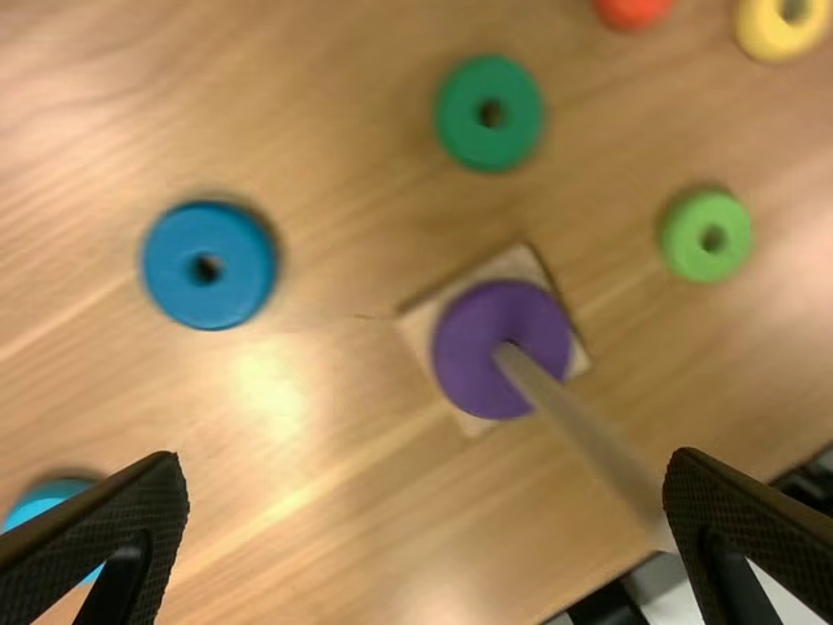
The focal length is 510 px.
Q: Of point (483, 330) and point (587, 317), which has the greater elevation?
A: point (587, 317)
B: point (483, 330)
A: B
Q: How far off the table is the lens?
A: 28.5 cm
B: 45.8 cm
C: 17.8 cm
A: A
